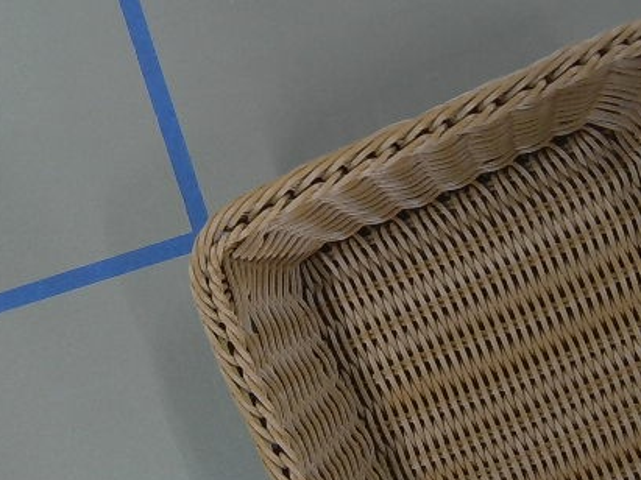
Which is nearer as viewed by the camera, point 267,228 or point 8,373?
point 267,228

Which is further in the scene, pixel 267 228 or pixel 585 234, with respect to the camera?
pixel 585 234

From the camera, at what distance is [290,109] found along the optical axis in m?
0.369

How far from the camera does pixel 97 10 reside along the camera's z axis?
37.7 cm

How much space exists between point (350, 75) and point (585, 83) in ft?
0.394

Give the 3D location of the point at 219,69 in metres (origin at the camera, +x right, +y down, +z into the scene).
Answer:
(-0.052, -0.087, 0.372)

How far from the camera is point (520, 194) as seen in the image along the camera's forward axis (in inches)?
13.57

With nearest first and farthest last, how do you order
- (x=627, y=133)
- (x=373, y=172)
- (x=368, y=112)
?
(x=373, y=172) < (x=627, y=133) < (x=368, y=112)

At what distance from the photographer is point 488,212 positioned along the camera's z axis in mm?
346

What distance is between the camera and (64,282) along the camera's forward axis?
384 millimetres

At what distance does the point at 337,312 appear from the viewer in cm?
35.4

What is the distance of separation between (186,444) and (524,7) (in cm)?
28.2

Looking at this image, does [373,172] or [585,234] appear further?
[585,234]

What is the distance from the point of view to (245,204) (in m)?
0.305

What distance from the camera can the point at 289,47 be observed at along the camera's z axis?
36.8 centimetres

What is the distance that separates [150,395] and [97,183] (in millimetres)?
113

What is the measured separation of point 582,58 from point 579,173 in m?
0.072

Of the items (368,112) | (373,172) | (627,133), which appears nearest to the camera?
(373,172)

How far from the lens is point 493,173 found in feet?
1.132

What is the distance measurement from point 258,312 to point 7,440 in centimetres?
16.7

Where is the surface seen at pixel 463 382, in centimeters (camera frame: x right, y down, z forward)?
(7.0, 7.0, 35.2)

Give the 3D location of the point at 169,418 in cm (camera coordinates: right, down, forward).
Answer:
(-7.8, 9.2, 38.0)

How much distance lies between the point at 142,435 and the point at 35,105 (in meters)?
0.180
